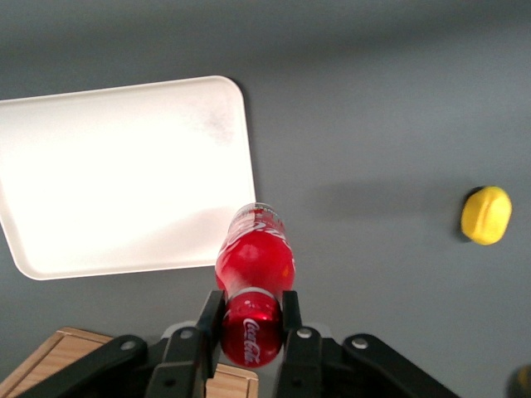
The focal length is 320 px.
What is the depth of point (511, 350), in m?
0.526
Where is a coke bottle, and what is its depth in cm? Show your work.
Pixel: (254, 274)
Endpoints: (218, 285), (292, 285)
Span in pixels = 292 − 218 = 74 px
Physical span ≈ 4.0 cm
Depth = focal length × physical span ÷ span in pixels = 320 × 4.0 ÷ 74 = 17.3 cm
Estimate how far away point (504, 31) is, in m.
0.401
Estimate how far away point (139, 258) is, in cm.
48.5
